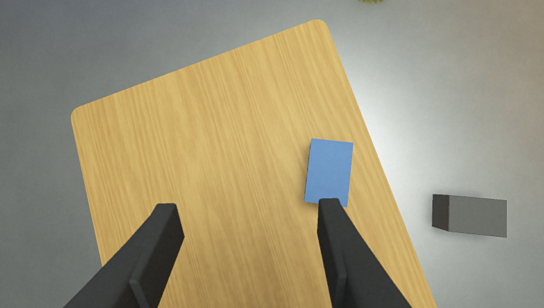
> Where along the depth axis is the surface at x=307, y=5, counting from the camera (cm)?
25.4
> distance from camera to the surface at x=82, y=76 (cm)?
27.2
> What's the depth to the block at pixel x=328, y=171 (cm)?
20.1
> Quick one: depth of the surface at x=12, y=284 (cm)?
25.3
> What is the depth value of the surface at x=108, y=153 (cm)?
25.7
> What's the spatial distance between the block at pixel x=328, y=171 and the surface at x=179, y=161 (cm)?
13.7
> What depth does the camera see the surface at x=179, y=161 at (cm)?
24.8
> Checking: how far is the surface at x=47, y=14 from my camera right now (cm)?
28.5
